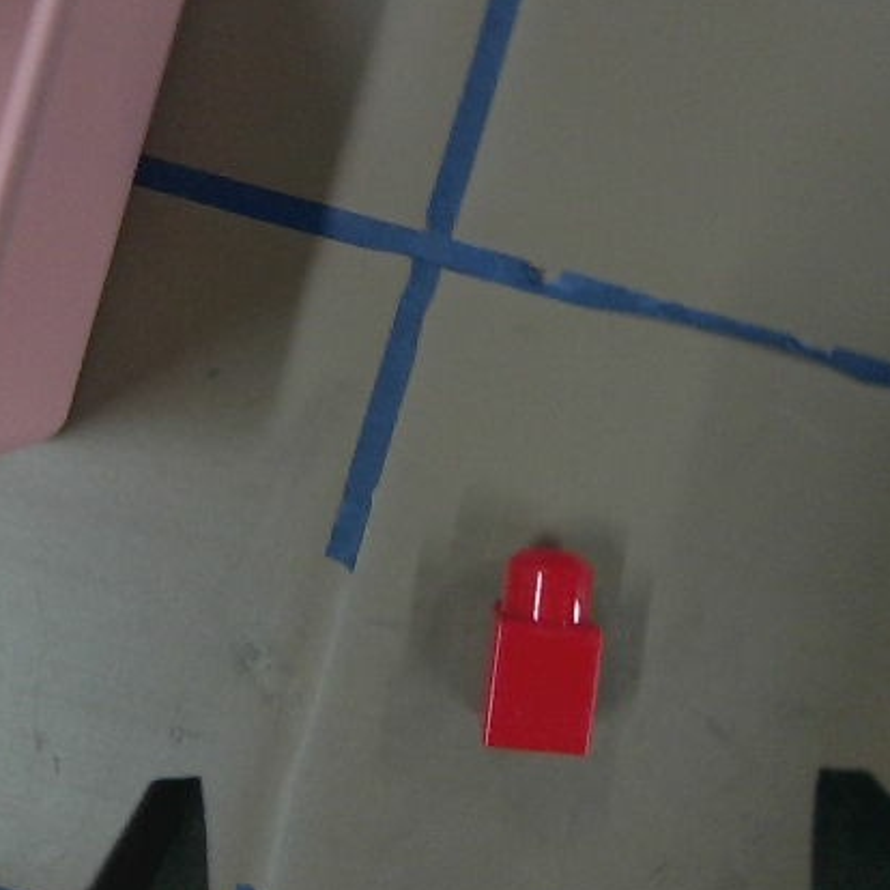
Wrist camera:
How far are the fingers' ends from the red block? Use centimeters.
13
